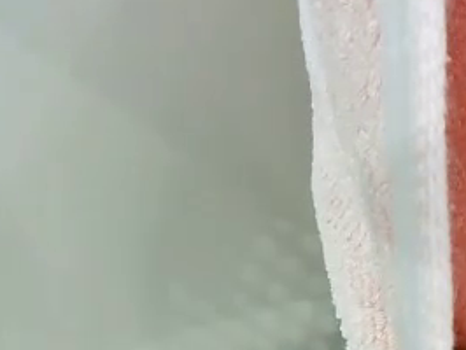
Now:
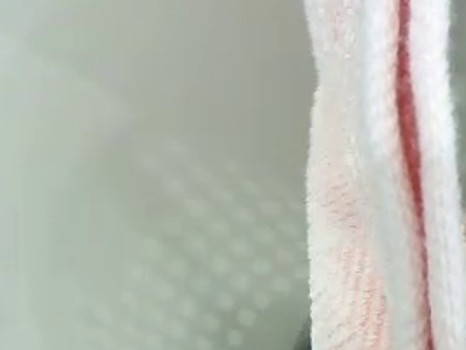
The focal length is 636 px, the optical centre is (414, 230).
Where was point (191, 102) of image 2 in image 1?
[298, 88]
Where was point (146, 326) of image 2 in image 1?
[254, 326]
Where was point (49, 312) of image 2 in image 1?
[150, 313]
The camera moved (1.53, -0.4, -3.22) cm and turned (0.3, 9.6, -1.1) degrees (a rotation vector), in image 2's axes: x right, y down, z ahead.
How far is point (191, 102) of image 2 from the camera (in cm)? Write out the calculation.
Same point in image 1: (298, 88)
Lens distortion: too large to triangulate
Estimated depth: about 45.3 cm
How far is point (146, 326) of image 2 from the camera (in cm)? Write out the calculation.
Same point in image 1: (254, 326)
Lens distortion: too large to triangulate
Estimated depth: about 47.1 cm
